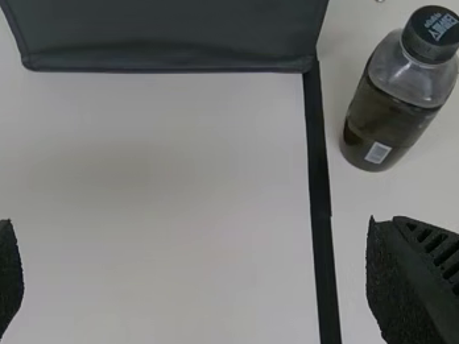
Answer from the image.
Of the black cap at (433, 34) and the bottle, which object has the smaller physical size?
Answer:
The black cap
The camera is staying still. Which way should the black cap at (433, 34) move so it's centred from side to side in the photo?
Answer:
Left
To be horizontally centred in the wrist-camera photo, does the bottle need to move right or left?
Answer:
Left
